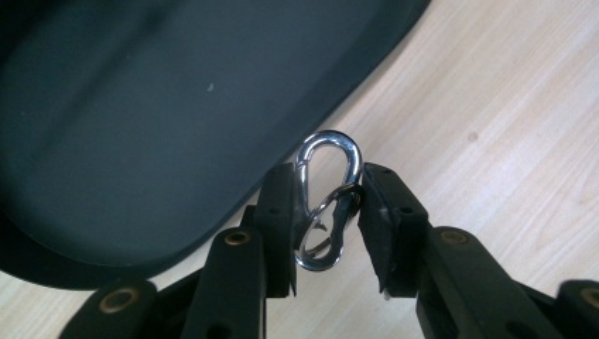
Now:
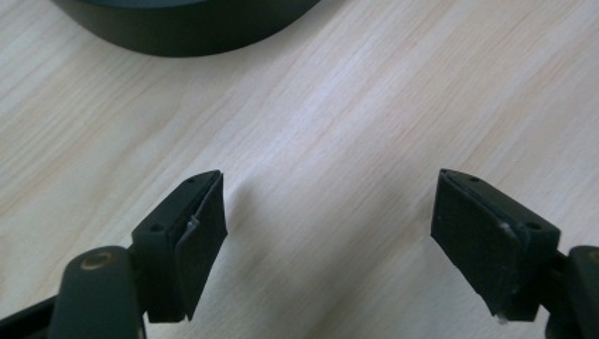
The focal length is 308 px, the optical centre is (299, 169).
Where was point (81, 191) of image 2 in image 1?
out of view
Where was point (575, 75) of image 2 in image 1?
hidden
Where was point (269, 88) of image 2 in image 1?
hidden
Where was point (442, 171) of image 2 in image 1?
on the gripper
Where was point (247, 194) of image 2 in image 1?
out of view
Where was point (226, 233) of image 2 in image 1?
out of view
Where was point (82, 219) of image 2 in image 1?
out of view
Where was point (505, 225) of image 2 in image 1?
on the gripper
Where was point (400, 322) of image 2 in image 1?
out of view
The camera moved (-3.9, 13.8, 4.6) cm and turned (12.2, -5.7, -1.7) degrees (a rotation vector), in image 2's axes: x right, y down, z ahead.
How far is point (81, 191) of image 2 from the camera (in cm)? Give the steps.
Same point in image 1: out of view, so can't triangulate
Estimated depth ~ 11.9 cm
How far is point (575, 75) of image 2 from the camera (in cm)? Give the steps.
Same point in image 1: hidden, so can't triangulate
Estimated depth ~ 12.1 cm
